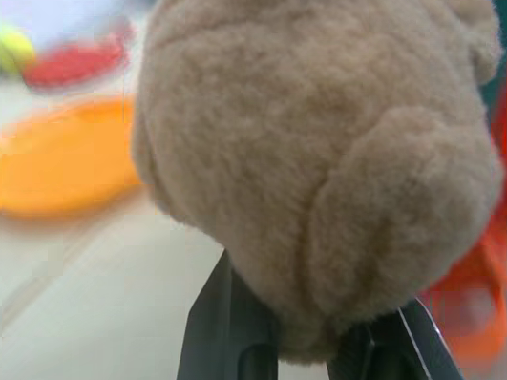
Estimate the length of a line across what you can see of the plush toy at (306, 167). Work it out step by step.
Physical size ~ 6.1 cm
Endpoints: (137, 167), (501, 167)
Size in pixels = 501 - 137 = 364 px
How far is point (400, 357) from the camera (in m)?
0.056
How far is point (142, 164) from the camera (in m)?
0.072
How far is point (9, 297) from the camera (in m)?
0.259
